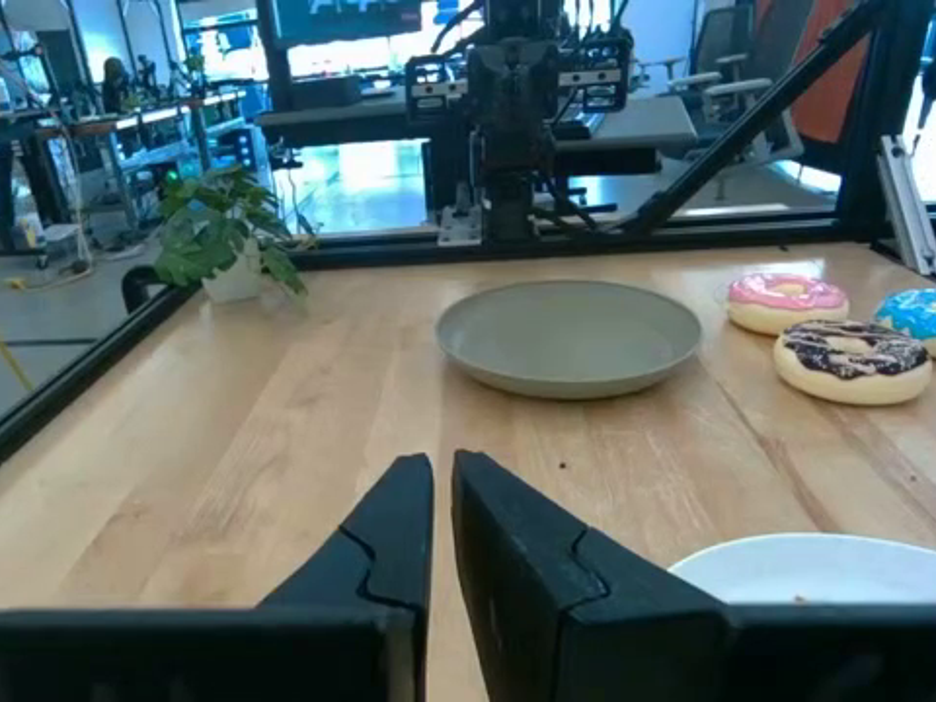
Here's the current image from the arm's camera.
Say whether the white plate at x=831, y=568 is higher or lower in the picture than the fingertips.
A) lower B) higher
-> A) lower
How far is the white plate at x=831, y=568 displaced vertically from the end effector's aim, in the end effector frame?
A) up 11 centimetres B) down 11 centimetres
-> B) down 11 centimetres
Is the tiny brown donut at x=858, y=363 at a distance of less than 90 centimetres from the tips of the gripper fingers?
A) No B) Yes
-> B) Yes
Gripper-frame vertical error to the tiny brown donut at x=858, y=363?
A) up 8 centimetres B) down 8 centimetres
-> B) down 8 centimetres
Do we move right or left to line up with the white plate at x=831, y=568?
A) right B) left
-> A) right
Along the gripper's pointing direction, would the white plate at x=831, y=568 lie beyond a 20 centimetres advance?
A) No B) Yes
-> A) No
